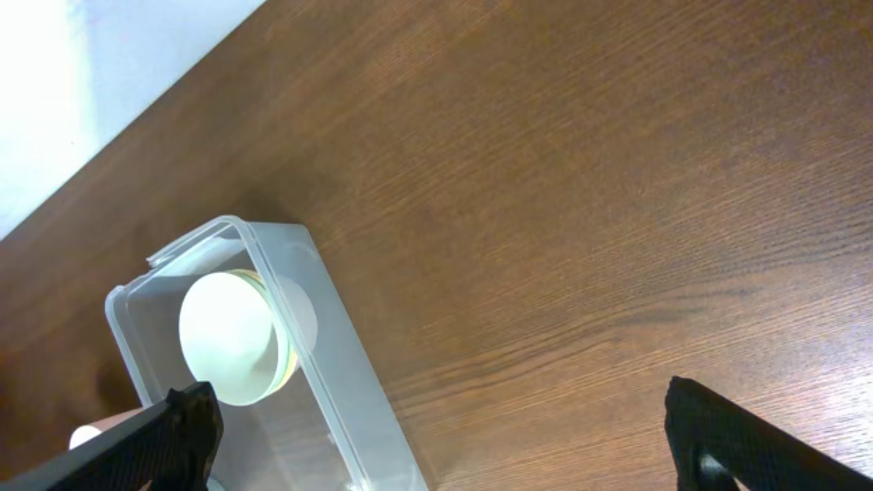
Camera distance of the container at [317, 438]? Report lengths in centimetres. No need to be exact. Answer: It's roughly 46 cm from the lens.
what's the in-plane offset to the container at [317, 438] from the tool tip's line
Report lengths in centimetres. No need to be exact. Answer: Just 12 cm left and 30 cm down.
